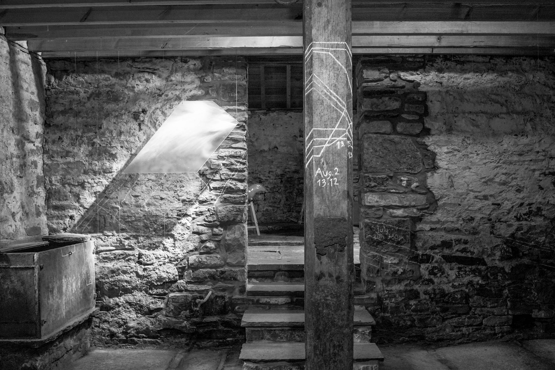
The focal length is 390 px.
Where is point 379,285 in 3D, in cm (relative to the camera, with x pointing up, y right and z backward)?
(-79, 80, -309)

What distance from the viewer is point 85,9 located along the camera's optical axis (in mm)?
2555

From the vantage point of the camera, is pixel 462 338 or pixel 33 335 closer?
pixel 33 335

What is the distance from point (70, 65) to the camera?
312cm

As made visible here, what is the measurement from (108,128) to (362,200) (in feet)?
6.84

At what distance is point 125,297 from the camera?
10.2ft

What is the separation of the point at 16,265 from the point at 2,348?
21.0 inches

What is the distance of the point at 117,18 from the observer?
99.6 inches

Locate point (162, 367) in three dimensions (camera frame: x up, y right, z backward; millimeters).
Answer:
(-1269, -801, -2744)

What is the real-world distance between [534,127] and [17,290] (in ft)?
12.6

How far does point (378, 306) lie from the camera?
308cm

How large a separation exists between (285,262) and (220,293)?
621mm

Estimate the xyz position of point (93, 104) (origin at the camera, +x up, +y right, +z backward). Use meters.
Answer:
(0.64, -1.45, -3.12)

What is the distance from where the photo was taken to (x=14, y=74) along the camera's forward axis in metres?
2.78

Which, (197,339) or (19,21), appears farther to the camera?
(197,339)

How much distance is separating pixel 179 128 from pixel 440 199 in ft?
6.87

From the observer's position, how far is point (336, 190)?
1.68 meters

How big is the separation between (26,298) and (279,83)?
4.38 meters

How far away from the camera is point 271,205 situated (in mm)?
7055

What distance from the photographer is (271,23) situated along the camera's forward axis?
259 centimetres
